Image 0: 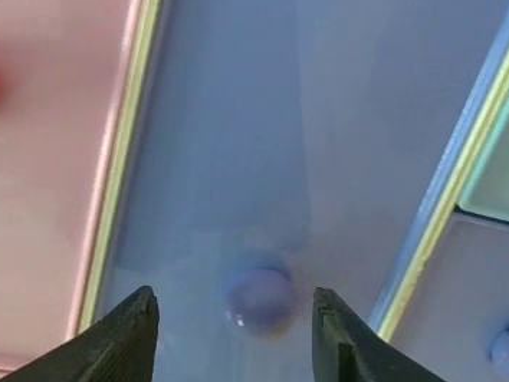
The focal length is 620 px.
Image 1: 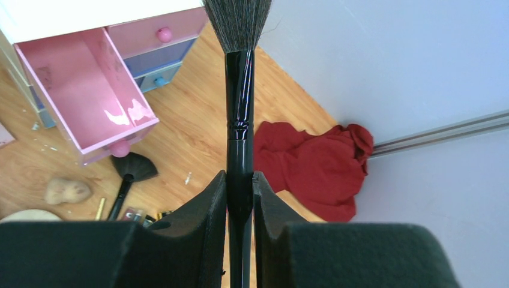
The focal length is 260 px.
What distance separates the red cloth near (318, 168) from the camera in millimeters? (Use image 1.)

681 mm

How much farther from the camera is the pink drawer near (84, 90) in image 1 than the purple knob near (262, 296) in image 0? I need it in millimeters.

133 mm

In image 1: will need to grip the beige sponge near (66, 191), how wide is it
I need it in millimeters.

35 mm

